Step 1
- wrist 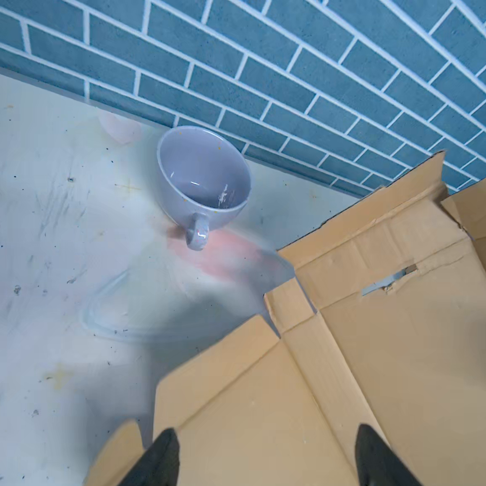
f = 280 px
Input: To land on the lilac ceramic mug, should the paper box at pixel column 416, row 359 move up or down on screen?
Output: up
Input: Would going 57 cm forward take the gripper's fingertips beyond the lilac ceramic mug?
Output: Yep.
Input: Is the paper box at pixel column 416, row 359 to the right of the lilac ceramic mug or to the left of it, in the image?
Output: right
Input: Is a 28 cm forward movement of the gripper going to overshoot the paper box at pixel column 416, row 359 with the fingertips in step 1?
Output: Yep.
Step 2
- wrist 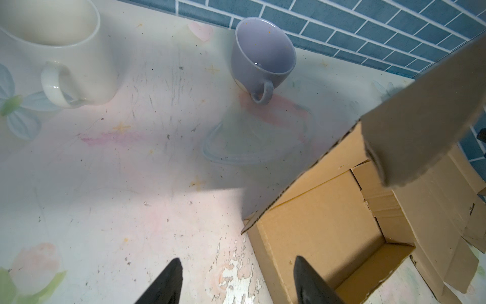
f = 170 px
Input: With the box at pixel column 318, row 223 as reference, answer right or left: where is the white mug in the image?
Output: left
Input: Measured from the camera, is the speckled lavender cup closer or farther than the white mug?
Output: farther
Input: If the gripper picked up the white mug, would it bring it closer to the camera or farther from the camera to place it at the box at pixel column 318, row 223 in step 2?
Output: farther
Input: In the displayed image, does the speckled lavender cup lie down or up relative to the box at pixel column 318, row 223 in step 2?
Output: up
